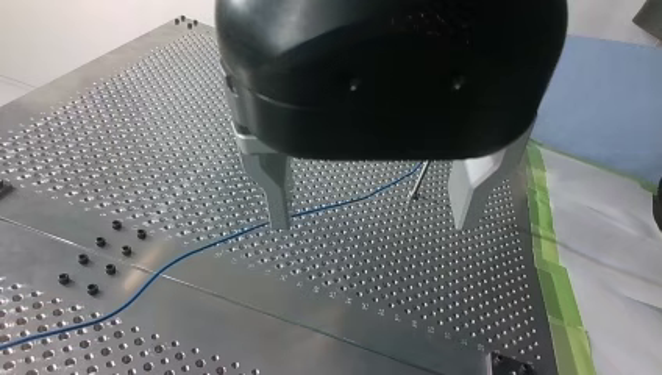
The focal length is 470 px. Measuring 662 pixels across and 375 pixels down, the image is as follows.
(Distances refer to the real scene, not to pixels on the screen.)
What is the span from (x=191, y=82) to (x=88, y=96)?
181 millimetres

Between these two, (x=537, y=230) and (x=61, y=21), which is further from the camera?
(x=61, y=21)

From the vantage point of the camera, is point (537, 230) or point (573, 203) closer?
point (537, 230)

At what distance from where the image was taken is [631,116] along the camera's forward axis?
1227mm

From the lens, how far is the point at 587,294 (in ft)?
2.23

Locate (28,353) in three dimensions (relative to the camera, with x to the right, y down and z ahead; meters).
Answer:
(-0.261, 0.129, 0.403)

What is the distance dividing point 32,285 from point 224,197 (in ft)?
0.79

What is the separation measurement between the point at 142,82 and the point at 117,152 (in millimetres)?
218

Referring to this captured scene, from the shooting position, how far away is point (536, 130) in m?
1.23

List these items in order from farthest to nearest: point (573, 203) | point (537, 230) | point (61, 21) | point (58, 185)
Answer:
point (61, 21)
point (573, 203)
point (537, 230)
point (58, 185)

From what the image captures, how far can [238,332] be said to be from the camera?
18.68 inches

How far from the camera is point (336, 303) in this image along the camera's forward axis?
53.8 cm

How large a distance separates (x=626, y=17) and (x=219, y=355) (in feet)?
5.28

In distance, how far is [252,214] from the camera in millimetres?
618

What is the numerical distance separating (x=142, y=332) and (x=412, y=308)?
296 millimetres

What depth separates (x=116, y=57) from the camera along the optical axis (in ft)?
2.80

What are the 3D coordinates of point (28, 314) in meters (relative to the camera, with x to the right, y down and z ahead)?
(-0.279, 0.102, 0.430)

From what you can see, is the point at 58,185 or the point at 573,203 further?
the point at 573,203

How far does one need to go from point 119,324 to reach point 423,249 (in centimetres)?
39.0

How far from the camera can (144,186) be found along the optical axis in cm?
60.6

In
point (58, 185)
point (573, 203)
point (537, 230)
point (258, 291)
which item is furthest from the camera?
point (573, 203)

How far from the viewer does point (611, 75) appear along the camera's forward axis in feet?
4.26

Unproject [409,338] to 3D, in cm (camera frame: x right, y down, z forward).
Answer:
(8.1, 15.1, 52.7)
